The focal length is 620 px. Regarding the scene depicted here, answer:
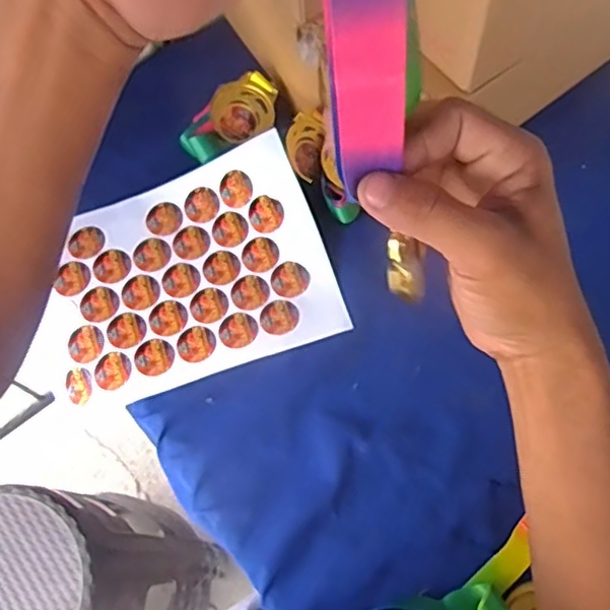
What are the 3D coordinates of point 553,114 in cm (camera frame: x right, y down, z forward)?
(26.6, -20.3, 65.8)

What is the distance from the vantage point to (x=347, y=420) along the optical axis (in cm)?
53.7

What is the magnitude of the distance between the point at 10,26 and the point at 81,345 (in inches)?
17.60

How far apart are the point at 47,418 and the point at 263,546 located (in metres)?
1.150

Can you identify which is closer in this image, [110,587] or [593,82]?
[593,82]

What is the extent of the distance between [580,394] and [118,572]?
0.852 meters

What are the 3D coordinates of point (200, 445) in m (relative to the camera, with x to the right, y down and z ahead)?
(-0.090, 0.123, 0.546)

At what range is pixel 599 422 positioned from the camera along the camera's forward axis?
0.897ft

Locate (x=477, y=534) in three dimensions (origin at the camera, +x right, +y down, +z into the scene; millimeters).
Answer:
(141, 187, 490)

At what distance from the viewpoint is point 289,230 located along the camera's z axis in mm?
619

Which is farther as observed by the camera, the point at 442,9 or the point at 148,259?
the point at 148,259

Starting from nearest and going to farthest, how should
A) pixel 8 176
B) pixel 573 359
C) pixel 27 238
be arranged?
pixel 8 176, pixel 27 238, pixel 573 359

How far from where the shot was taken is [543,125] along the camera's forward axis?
2.134 ft

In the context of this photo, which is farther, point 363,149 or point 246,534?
point 246,534

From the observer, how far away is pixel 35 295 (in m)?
0.280

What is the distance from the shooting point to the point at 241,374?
0.568 meters

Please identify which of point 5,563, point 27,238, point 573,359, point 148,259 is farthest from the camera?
point 5,563

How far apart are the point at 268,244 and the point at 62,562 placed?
0.580 m

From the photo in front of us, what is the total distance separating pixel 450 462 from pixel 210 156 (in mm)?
383

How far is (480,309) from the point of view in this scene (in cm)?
26.3

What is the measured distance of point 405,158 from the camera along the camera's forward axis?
0.264 metres

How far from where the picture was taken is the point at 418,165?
266mm

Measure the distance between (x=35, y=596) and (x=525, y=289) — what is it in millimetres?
872
